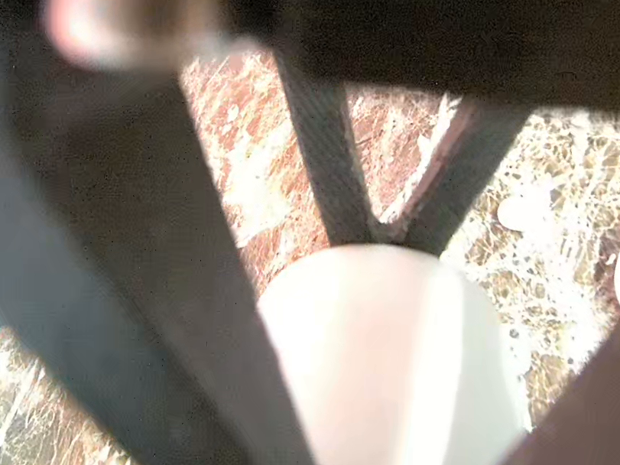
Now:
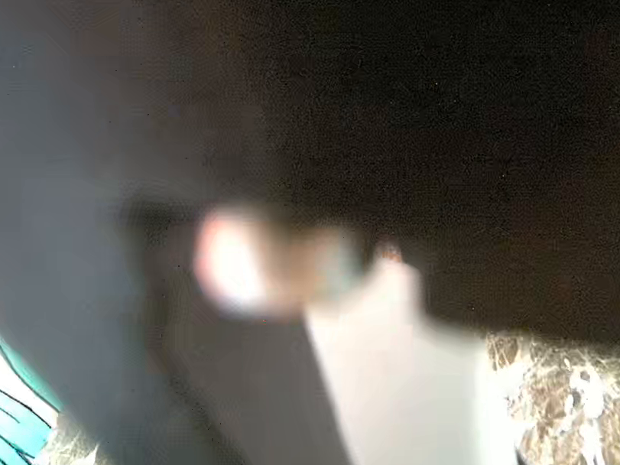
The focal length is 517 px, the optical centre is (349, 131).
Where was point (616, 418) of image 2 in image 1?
[540, 374]
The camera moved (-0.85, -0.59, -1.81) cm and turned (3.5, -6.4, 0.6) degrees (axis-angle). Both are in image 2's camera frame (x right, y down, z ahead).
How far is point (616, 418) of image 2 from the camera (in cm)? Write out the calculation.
Same point in image 1: (540, 374)
Lens distortion: small, but non-square pixels can throw off triangulation
Depth: about 24.4 cm
